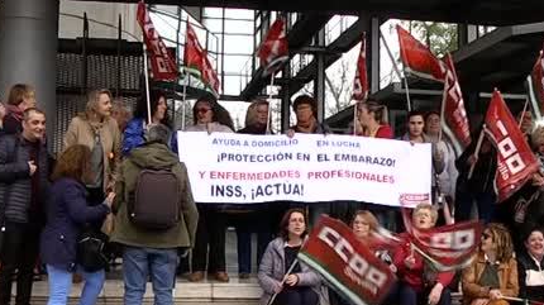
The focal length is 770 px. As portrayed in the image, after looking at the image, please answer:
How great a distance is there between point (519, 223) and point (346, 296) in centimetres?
237

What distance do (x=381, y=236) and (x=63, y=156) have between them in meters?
3.12

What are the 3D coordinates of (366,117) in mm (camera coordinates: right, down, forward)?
(1098, -410, 8875)

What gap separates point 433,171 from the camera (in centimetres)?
884

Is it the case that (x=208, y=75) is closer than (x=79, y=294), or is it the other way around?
(x=79, y=294)

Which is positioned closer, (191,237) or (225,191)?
(191,237)

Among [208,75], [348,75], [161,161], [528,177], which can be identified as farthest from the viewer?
[348,75]

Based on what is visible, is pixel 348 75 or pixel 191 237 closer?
pixel 191 237

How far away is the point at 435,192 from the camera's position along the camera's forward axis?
891 cm

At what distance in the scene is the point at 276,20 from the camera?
408 inches

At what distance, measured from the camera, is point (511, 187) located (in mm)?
7992

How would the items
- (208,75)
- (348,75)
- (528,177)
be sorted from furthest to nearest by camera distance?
(348,75), (208,75), (528,177)

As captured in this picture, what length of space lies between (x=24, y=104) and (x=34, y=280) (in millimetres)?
1926

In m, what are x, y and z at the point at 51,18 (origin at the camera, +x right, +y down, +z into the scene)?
(-2.82, -1.71, 9.96)

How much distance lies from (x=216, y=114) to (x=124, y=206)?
8.18 ft

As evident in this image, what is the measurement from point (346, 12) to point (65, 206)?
255 inches

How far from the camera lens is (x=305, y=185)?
8.30 metres

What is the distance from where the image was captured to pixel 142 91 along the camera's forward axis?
11046mm

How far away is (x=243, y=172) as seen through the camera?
27.2 feet

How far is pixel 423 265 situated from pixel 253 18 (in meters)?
28.8

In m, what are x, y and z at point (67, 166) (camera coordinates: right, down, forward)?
(-1.78, 0.12, 6.77)

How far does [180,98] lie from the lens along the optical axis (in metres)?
14.1

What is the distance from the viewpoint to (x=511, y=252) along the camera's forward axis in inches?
297
